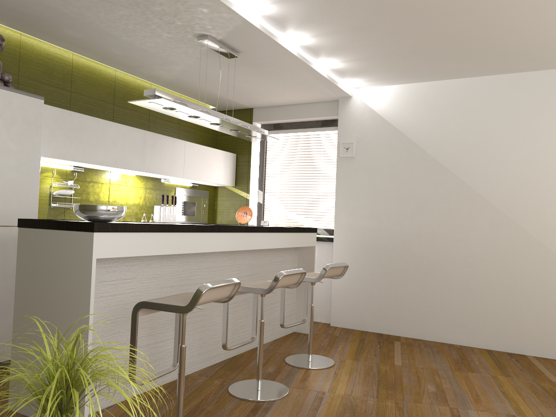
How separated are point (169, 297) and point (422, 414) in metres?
1.76

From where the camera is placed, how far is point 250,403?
10.2 feet

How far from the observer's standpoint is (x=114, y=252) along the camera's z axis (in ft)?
8.89

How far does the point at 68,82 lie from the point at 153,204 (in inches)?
63.7

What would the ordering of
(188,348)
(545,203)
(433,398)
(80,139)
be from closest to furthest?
(433,398), (188,348), (80,139), (545,203)

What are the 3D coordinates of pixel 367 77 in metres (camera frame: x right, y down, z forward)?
(0.95, -1.39, 5.12)

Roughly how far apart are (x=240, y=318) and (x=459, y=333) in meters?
2.31

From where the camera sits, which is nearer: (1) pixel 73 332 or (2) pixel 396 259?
(1) pixel 73 332

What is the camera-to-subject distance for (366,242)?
17.8 ft

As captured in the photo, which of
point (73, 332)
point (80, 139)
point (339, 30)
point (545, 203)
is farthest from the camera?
point (545, 203)

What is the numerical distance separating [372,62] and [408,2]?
1.27m

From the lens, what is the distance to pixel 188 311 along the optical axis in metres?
2.37

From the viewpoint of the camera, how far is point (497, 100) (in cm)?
484

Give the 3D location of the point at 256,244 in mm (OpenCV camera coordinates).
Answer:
(-181, 301, 4071)

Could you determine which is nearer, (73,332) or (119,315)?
(73,332)

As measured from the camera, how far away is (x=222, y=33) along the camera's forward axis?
3850 millimetres

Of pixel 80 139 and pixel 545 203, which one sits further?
pixel 545 203

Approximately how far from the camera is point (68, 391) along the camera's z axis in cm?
125

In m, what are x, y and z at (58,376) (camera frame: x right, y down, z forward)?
(-0.56, 0.43, 1.23)

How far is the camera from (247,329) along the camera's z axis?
14.3ft

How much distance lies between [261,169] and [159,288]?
11.0ft

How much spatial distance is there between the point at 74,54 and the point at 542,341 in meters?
5.21

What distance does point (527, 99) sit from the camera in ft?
15.5
